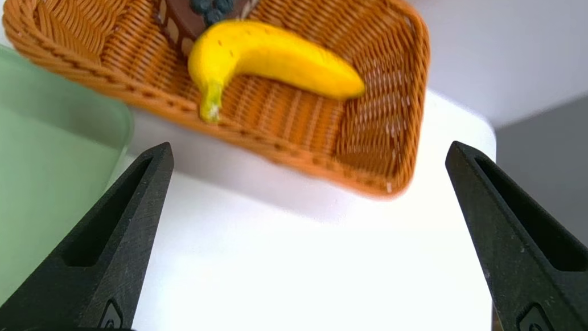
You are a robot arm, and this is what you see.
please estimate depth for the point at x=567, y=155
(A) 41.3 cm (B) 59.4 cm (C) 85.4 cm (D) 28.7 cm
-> B
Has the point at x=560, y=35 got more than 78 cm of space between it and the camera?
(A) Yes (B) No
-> B
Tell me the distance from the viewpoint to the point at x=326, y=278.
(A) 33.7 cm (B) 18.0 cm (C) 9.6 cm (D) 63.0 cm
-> A
